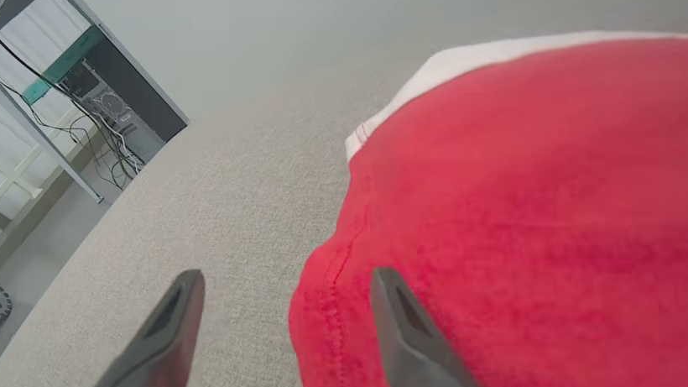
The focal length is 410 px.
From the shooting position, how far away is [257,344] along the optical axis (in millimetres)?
213

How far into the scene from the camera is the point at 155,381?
2.86 inches

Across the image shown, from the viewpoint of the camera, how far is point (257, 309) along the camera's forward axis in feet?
0.764

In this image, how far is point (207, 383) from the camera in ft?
0.694

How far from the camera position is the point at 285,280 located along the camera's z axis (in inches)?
9.36

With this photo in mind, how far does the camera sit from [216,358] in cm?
22.1

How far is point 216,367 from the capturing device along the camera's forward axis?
0.710 ft

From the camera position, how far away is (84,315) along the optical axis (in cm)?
35.1

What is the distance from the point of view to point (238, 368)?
20.8cm
